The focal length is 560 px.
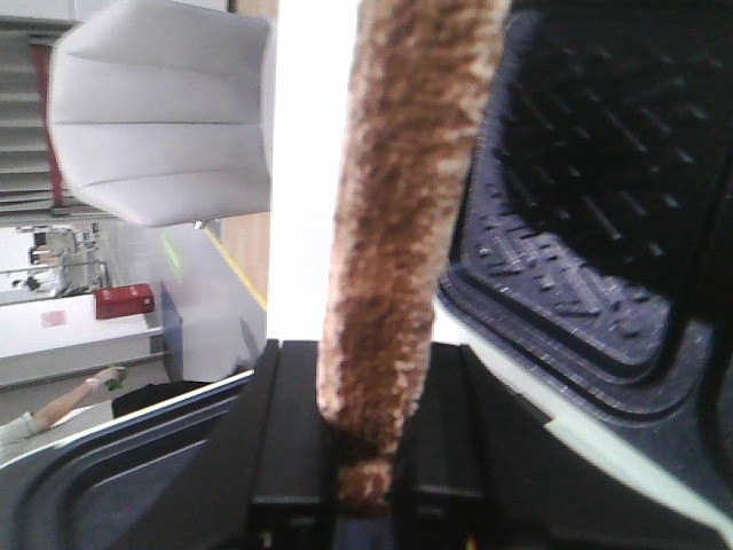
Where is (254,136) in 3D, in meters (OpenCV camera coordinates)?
(-0.284, -0.284, 1.420)

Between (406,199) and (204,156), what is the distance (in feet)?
4.457

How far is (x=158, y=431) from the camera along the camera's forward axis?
0.649 ft

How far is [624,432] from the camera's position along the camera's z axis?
16.1 cm

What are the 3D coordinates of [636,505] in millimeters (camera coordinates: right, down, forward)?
(33, 31, 69)

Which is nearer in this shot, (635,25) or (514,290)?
(635,25)

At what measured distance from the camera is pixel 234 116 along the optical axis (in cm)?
139.6

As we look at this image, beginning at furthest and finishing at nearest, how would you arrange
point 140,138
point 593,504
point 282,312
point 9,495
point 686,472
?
point 140,138, point 282,312, point 9,495, point 686,472, point 593,504

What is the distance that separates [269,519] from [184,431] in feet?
0.455

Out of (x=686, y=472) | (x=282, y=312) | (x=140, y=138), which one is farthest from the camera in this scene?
(x=140, y=138)

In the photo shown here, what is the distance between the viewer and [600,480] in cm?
7.3

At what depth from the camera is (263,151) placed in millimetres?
1418

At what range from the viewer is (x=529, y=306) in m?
0.191

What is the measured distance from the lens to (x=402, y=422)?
87mm

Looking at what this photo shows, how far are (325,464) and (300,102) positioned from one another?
0.423 meters

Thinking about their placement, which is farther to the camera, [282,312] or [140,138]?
[140,138]

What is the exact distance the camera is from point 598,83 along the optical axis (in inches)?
6.45

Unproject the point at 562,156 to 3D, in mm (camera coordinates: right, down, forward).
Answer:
(62, -29, 178)

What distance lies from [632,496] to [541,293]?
121mm

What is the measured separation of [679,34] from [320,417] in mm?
128

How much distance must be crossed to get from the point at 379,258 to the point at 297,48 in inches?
16.94

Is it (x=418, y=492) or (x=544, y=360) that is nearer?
(x=418, y=492)

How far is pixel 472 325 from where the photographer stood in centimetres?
21.8
